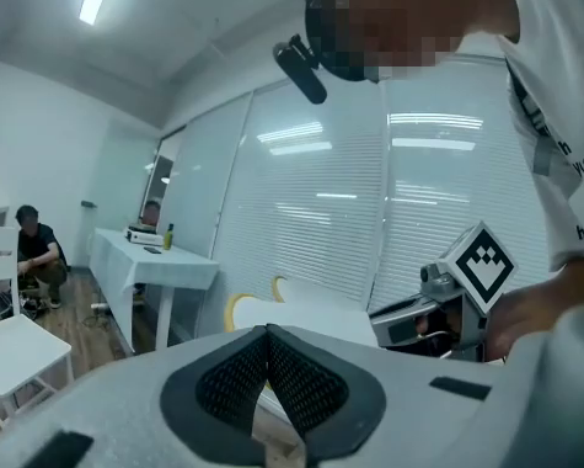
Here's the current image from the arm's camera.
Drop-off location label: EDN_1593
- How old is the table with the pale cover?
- Can't tell from the photo.
- Distance of the white table at (155,264) relative to the surface at (277,142)?
- 1.05 m
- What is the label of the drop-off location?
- The drop-off location label is EDN_1593.
- Along the viewing direction, how far away is the surface at (209,91)?
- 1.78 m
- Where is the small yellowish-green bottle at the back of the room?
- It is on the table with the pale cloth, next to a white boxy device.
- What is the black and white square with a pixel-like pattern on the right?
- A printed fiducial marker
- Which one is more in the foreground, the surface at (165,150) or the surface at (197,249)?
- The surface at (197,249)
- If I'm looking through this camera, how far away is the white table at (155,264)?
- 0.75 m
